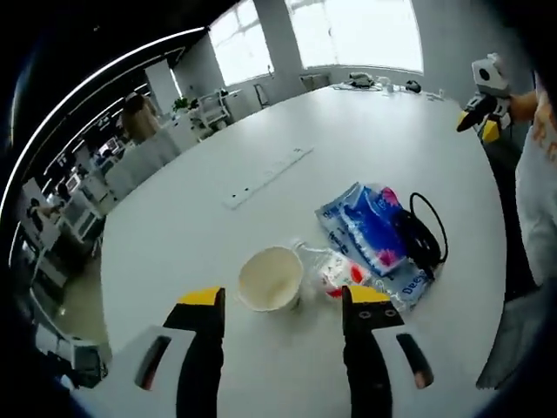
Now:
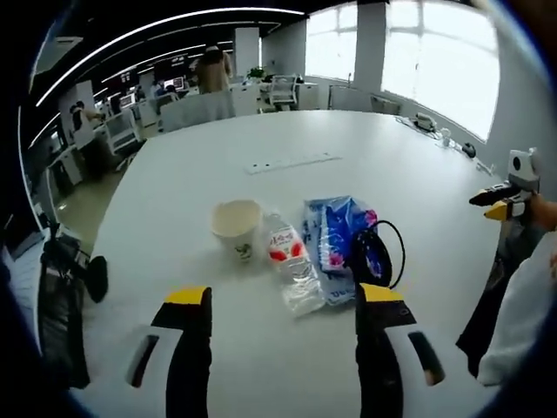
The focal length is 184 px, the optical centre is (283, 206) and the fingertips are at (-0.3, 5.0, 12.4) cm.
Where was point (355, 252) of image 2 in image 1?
[405, 240]
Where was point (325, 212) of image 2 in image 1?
[344, 213]
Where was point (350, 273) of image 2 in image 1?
[409, 262]
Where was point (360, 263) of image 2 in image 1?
[415, 247]
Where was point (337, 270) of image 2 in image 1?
[395, 266]
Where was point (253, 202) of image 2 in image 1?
[277, 248]
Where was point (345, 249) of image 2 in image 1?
[390, 242]
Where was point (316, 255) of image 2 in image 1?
[366, 264]
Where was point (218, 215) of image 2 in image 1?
[246, 281]
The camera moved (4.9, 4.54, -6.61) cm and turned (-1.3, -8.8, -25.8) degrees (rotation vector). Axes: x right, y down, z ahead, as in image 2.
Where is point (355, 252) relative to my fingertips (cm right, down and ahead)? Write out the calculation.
Same point in image 1: (405, 240)
Lens distortion: too large to triangulate
Depth by eye ≈ 22.4 cm
Right of the camera ≈ 9.5 cm
Down from the camera ≈ 6.1 cm
Offset = (right, down, depth) - fingertips = (9.5, 6.1, 22.4) - (-0.3, 5.0, 12.4) = (9.8, 1.1, 10.0) cm
Between the fingers? no
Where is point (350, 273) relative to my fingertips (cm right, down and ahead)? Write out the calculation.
Same point in image 1: (409, 262)
Lens distortion: too large to triangulate
Depth by eye ≈ 25.3 cm
Right of the camera ≈ 10.1 cm
Down from the camera ≈ 10.0 cm
Offset = (right, down, depth) - fingertips = (10.1, 10.0, 25.3) - (-0.3, 5.0, 12.4) = (10.4, 5.0, 12.9) cm
Between the fingers? no
